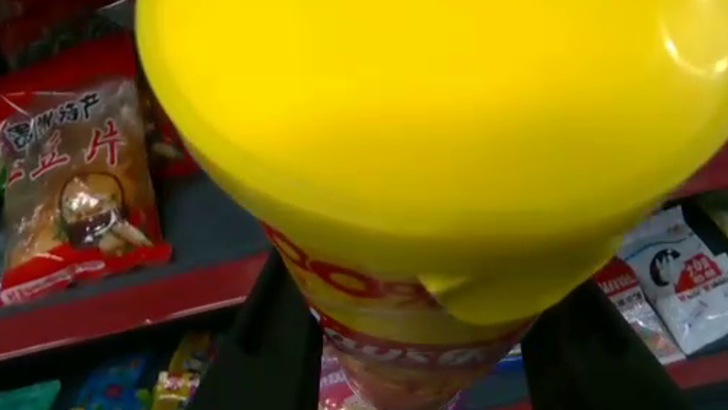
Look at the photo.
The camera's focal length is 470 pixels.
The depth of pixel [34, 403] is 853 millimeters.
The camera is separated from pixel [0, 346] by 461 millimeters.
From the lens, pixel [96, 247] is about 445 millimeters away.
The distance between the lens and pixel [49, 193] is 469 millimeters.
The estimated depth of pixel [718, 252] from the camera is 762 millimeters.
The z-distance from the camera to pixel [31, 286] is 459 millimeters.
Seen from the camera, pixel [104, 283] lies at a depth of 445 millimeters.
